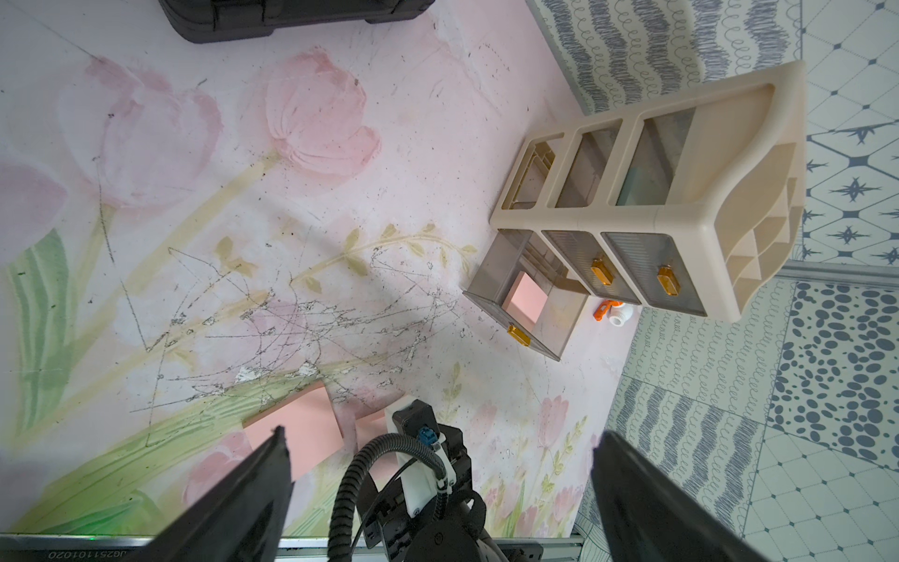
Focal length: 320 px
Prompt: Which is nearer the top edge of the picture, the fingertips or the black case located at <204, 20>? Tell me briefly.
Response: The black case located at <204, 20> is closer to the top edge than the fingertips.

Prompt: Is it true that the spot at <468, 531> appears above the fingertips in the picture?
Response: No.

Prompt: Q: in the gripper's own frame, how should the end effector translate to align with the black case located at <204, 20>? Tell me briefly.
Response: You'd go 162 mm to the left and 135 mm up.

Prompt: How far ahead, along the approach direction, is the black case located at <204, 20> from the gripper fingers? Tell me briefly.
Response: About 200 mm along the axis.

